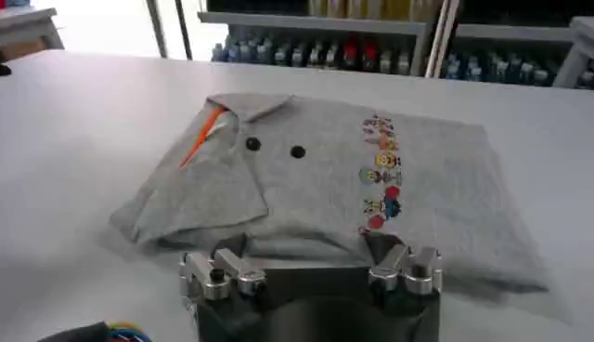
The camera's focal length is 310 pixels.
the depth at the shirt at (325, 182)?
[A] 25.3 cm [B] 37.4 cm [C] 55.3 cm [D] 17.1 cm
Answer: A
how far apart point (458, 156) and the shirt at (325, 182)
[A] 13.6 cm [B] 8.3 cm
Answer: A
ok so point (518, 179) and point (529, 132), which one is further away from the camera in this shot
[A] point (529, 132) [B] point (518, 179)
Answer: A
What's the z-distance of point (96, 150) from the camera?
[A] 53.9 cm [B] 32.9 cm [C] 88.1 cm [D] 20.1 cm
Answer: B
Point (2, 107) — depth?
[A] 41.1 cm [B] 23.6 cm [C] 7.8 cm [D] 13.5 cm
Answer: A
